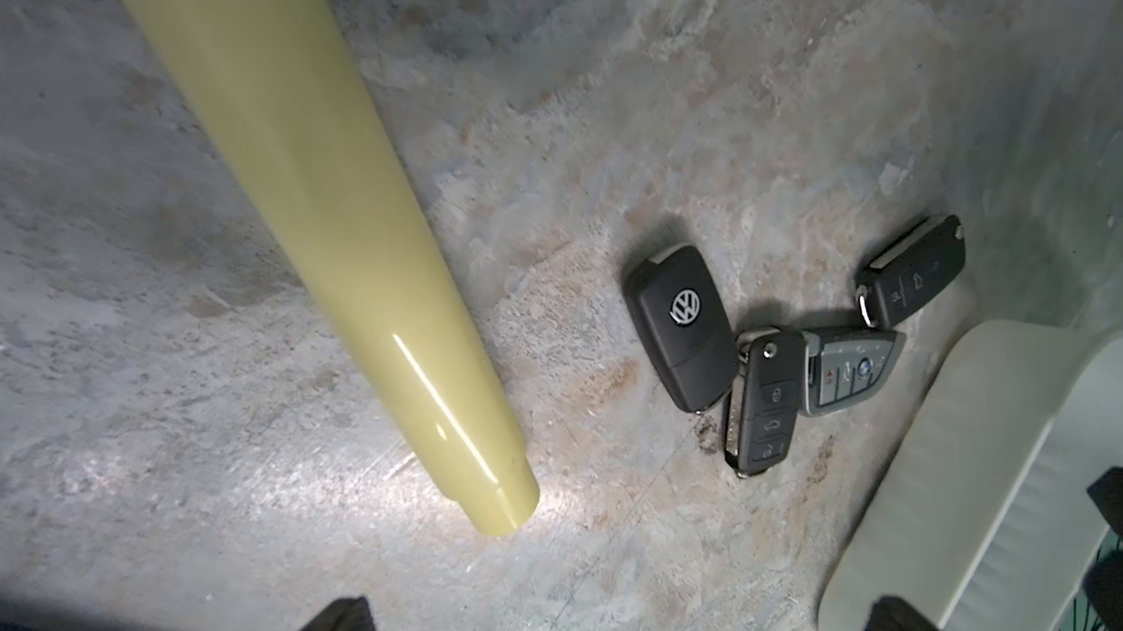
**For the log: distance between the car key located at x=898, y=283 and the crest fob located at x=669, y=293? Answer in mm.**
Roughly 131 mm in a straight line.

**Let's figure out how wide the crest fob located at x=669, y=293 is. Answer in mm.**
Around 34 mm across.

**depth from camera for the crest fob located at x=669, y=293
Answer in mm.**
About 179 mm from the camera.

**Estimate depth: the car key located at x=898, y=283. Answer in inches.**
It's roughly 9.4 in from the lens.

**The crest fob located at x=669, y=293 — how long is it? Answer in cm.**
It measures roughly 6.3 cm.

